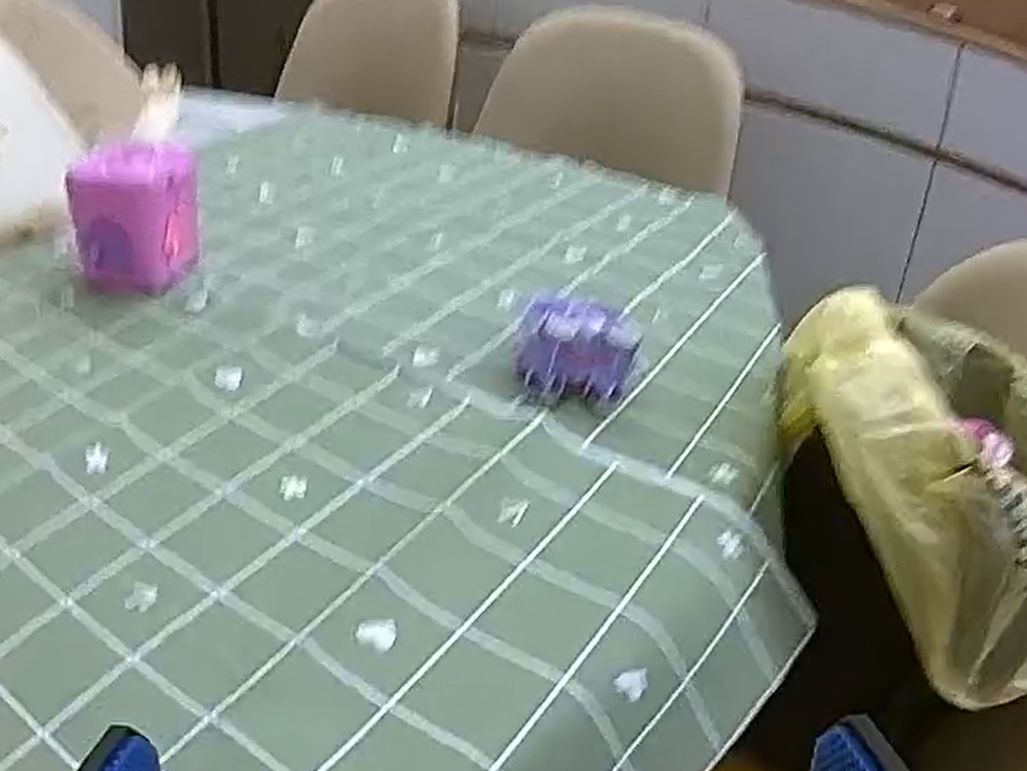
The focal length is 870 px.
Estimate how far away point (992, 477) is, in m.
0.364
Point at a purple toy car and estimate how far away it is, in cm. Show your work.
Location: (573, 347)
Opposite edges: (515, 341), (637, 361)
Size in pixels = sqrt((637 - 515)^2 + (361 - 341)^2) = 124 px
Physical size ≈ 6.9 cm
Distance = focal length * physical size / size in pixels = 870 * 6.9 / 124 = 48.4 cm
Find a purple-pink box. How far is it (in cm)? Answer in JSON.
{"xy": [134, 222], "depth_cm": 53.4}
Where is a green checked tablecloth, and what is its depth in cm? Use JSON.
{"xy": [152, 567], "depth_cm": 37.3}
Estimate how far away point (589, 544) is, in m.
0.403
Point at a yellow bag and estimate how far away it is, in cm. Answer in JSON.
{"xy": [975, 510], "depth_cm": 36.9}
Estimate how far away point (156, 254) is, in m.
0.556
